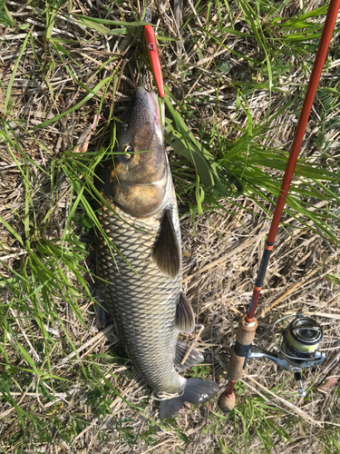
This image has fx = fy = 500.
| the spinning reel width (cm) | 7.2 |
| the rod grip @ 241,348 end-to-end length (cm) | 8.3 |
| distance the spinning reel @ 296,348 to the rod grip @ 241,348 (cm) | 7.1 |
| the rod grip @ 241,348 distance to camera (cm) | 62.6 |
